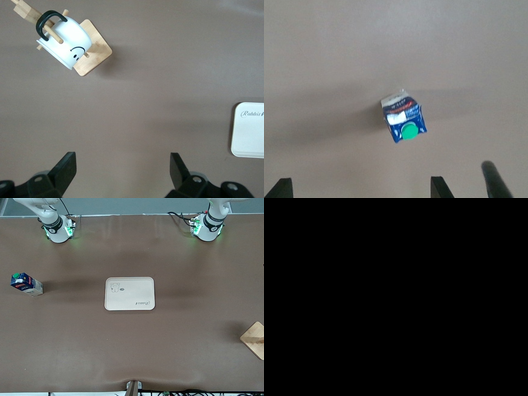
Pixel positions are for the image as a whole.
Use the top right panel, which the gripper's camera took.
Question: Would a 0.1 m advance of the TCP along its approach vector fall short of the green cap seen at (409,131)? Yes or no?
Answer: yes

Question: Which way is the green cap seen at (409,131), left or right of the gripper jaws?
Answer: right

